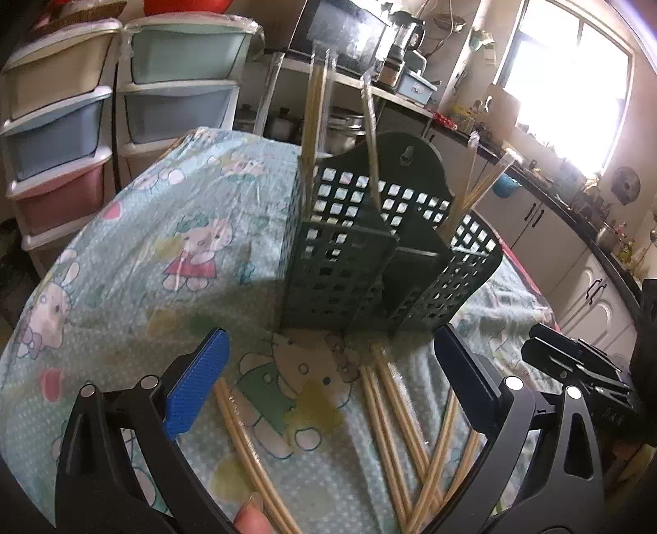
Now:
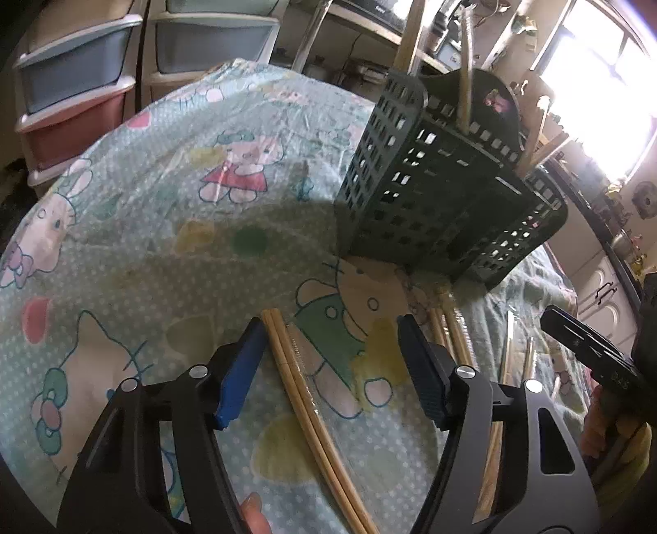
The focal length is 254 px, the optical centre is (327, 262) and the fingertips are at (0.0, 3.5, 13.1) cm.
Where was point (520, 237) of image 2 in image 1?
[453, 287]
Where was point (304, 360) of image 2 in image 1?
[244, 416]
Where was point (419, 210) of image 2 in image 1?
[331, 289]
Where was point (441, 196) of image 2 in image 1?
[348, 274]
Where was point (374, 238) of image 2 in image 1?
[300, 313]
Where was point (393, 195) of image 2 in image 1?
[303, 281]
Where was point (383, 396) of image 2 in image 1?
[312, 442]
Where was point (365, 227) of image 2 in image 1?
[289, 306]
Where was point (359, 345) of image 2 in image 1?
[290, 402]
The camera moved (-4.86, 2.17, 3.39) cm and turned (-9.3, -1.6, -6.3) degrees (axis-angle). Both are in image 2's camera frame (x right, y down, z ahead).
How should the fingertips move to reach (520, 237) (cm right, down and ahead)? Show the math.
Match in image 1: (453, 287)
Lens distortion: too large to triangulate
Depth ≈ 16.5 cm
Right of the camera ≈ 16.0 cm
Down from the camera ≈ -2.0 cm
Offset = (right, down, depth) - fingertips = (16.0, -2.0, 16.5) - (0.0, 3.5, 13.1) = (16.0, -5.5, 3.4) cm
Between the fingers? no
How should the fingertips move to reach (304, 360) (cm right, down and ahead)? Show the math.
Match in image 1: (244, 416)
Lens distortion: too large to triangulate
Depth ≈ 12.2 cm
Right of the camera ≈ -1.2 cm
Down from the camera ≈ 5.0 cm
Offset = (right, down, depth) - fingertips = (-1.2, 5.0, 12.2) - (0.0, 3.5, 13.1) = (-1.2, 1.5, -0.9) cm
Between the fingers? maybe
